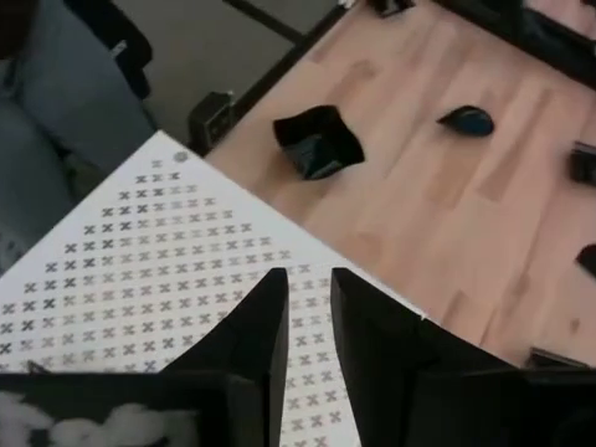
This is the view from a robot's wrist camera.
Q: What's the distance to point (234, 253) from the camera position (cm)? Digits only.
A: 27
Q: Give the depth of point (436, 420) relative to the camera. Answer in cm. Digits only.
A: 5
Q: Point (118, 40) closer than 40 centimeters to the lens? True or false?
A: False.
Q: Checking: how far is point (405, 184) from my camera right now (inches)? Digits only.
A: 20
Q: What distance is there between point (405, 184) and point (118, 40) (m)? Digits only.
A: 0.69
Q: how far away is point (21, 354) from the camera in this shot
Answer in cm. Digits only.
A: 22
